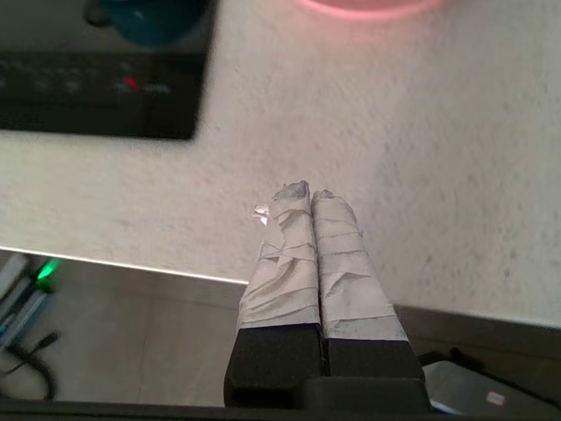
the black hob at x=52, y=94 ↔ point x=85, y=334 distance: 1049 mm.
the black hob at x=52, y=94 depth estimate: 316 mm.
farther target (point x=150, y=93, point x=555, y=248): Point x=150, y=93.
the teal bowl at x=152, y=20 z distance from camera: 317 mm.
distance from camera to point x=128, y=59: 313 mm.
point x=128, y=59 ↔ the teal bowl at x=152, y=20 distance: 38 mm.
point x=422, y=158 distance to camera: 273 mm.
